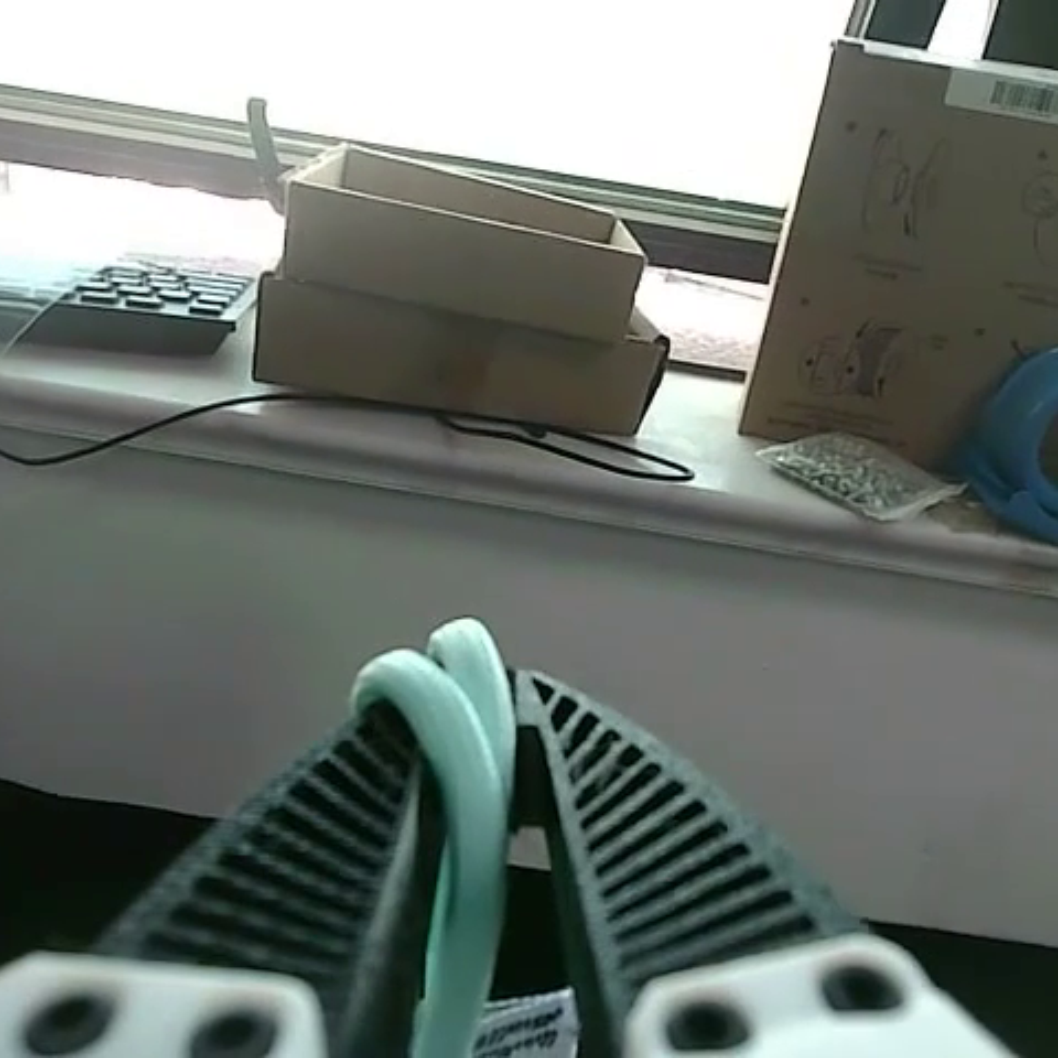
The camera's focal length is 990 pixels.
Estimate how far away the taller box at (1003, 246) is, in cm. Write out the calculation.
Actual size ≈ 15.5 cm
Opposite edges: (977, 405), (1034, 69)
Size in pixels = sqrt((1034 - 977)^2 + (405 - 69)^2) = 341 px
Depth = focal length * actual size / size in pixels = 990 * 15.5 / 341 = 45.0 cm
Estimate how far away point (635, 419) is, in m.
0.489
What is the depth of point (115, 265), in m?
0.543
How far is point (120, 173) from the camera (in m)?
0.947
